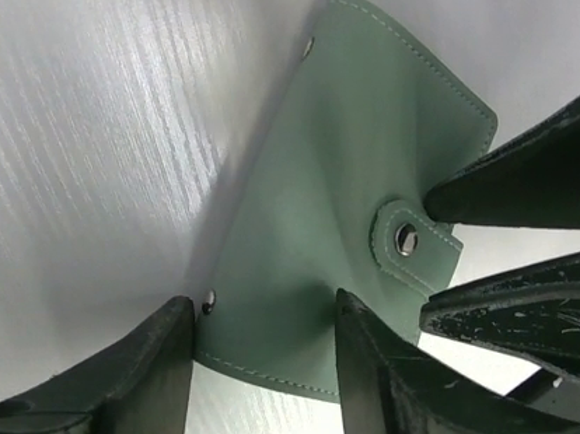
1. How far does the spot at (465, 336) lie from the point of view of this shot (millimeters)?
147 millimeters
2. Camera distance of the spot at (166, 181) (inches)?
5.5 inches
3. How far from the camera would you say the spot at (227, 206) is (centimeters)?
15.0 centimeters
